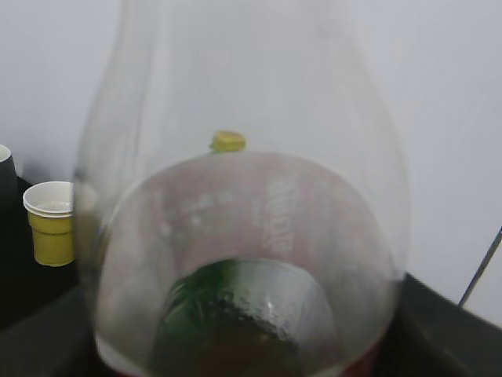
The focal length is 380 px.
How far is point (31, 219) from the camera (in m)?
0.440
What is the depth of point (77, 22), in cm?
46.2
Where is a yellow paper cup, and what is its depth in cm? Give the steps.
Pixel: (48, 200)
Edges: (47, 182), (49, 265)
Span in pixels = √((49 − 47)² + (265 − 182)²) = 83 px
True span ≈ 9.9 cm
Depth = focal length × true span / span in pixels = 380 × 9.9 / 83 = 45.3 cm
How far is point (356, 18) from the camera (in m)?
0.373
